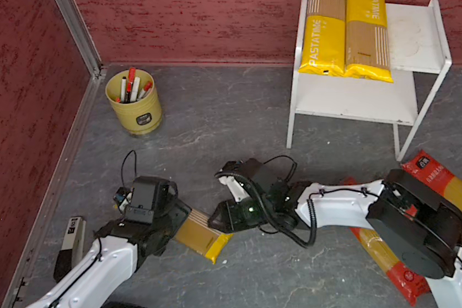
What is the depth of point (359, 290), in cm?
82.7
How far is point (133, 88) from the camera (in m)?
1.02
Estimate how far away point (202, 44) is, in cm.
121.0
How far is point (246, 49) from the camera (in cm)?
122.2
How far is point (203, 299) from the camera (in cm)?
81.6
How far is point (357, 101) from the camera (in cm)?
93.4
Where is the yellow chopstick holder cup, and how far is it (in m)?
(132, 92), 1.016 m
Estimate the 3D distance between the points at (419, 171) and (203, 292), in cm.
57.3
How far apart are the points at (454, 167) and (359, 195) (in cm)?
54.8
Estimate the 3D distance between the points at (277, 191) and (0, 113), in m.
0.60
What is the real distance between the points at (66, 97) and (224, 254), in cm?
62.7
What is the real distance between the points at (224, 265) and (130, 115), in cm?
41.7
